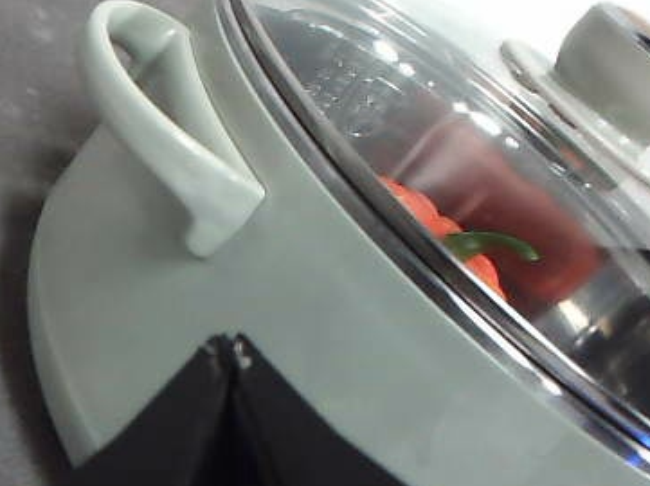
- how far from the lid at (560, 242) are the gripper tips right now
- 21.3 cm
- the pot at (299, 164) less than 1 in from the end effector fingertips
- no
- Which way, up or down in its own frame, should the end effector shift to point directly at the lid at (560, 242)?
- down
